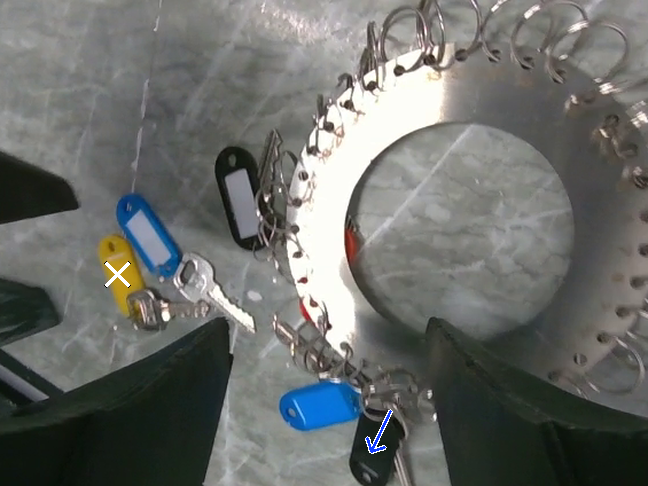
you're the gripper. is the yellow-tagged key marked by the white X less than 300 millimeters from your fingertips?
Yes

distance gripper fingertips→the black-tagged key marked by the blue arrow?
roughly 91 millimeters

